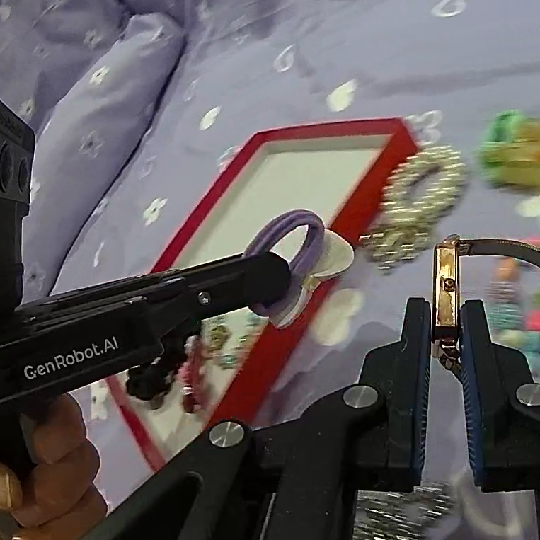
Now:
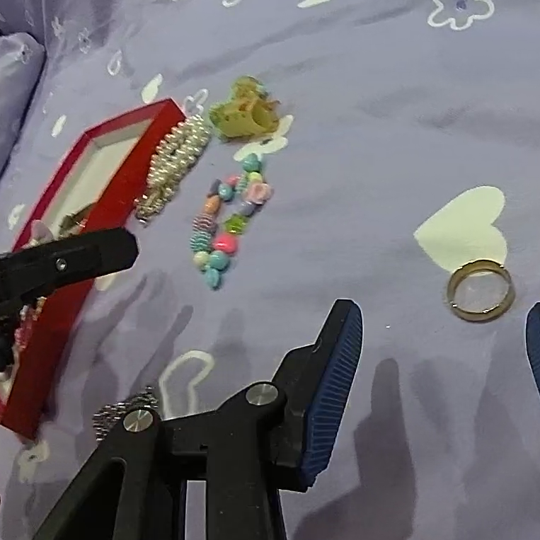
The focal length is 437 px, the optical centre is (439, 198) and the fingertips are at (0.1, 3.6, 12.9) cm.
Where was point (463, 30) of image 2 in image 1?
out of view
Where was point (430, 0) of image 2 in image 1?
out of view
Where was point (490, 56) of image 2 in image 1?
out of view
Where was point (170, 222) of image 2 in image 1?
[427, 274]
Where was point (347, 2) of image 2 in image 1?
out of view
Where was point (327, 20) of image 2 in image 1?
out of view
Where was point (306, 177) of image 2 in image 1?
out of view
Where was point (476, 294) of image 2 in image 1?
out of view
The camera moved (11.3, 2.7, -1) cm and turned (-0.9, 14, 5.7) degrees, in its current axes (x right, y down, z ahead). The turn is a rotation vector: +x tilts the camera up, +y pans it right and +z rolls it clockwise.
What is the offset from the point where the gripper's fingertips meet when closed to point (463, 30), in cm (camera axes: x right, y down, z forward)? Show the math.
Same point in image 1: out of view, so can't triangulate
Estimated depth ≈ 24.2 cm
Right of the camera ≈ 1.4 cm
Down from the camera ≈ -9.9 cm
From the fingertips = (right, down, depth) − fingertips = (1.4, -9.9, 24.2) − (0.1, 3.6, 12.9) = (1.3, -13.5, 11.3) cm
If I closed now, would that point be between the fingertips? no
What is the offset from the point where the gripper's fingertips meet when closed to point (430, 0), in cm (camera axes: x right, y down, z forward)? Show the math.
Same point in image 1: out of view, so can't triangulate
Estimated depth ≈ 26.4 cm
Right of the camera ≈ -0.6 cm
Down from the camera ≈ -12.9 cm
From the fingertips = (right, down, depth) − fingertips = (-0.6, -12.9, 26.4) − (0.1, 3.6, 12.9) = (-0.7, -16.5, 13.5) cm
If I closed now, would that point be between the fingertips? no
